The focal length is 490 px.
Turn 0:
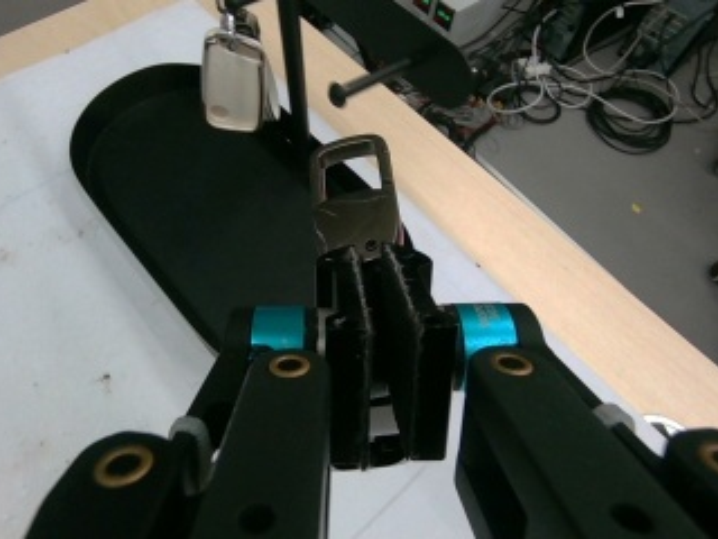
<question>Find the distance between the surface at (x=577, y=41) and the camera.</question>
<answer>The depth is 140.2 centimetres.</answer>
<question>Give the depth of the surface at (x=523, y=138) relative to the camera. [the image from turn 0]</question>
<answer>128.5 centimetres from the camera.</answer>
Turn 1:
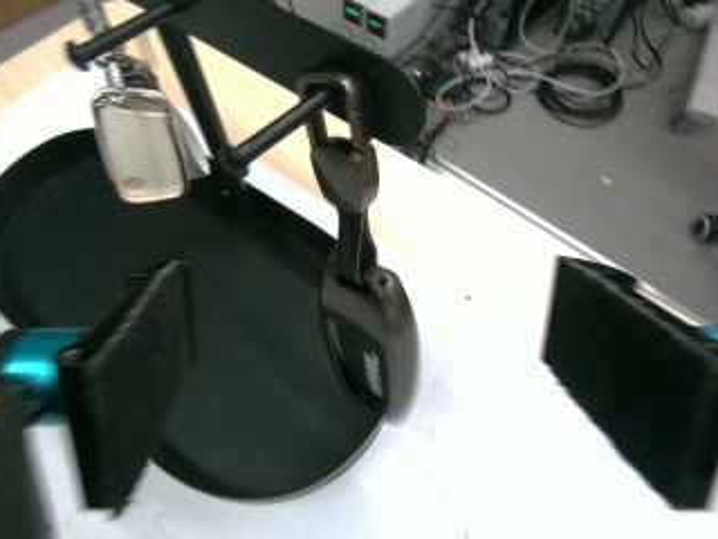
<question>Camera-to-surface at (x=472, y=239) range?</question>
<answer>Approximately 34.6 centimetres.</answer>
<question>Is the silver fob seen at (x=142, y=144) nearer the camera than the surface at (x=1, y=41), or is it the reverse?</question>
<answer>The silver fob seen at (x=142, y=144), I think.</answer>
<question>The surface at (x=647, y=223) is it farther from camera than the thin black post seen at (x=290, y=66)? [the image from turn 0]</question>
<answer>Yes.</answer>
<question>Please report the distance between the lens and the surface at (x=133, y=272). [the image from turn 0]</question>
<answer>Somewhere near 32.7 centimetres.</answer>
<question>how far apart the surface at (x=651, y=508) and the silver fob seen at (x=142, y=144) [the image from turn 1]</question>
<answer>Around 31.1 centimetres.</answer>
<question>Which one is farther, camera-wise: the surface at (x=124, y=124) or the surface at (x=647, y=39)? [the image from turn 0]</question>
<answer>It's the surface at (x=647, y=39).</answer>
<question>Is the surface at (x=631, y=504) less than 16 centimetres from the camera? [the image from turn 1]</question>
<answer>No.</answer>
